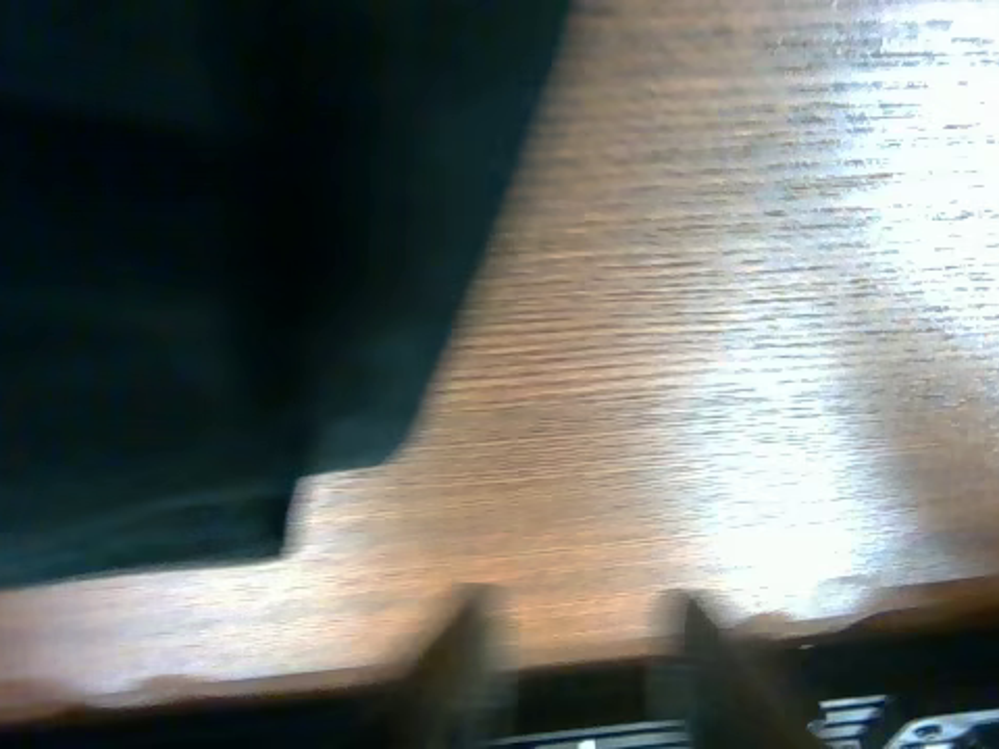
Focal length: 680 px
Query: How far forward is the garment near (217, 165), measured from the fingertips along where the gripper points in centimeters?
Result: approx. 2.9 cm
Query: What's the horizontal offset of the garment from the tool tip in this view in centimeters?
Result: 5.3 cm to the left
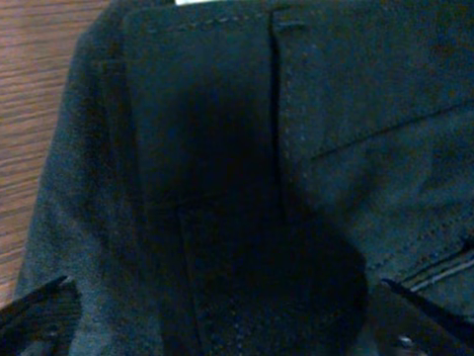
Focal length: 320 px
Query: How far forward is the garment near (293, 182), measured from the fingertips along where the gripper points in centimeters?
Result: approx. 5.1 cm
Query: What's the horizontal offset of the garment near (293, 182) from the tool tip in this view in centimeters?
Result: 2.9 cm to the right
